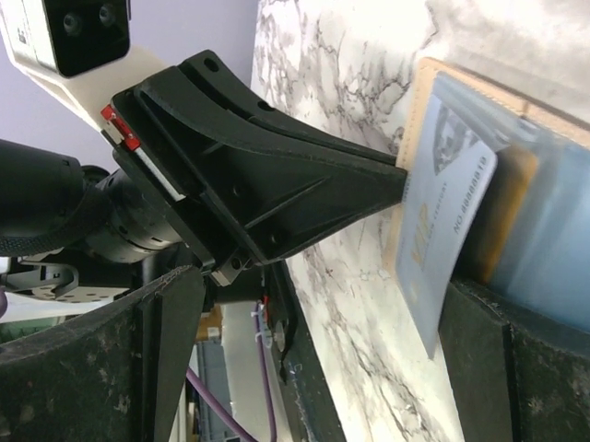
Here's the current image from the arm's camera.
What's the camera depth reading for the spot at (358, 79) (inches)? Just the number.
9.3

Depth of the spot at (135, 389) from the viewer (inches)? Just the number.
4.0

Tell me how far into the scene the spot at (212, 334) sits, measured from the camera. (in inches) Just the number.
97.5

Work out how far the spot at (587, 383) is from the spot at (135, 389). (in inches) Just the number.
3.8

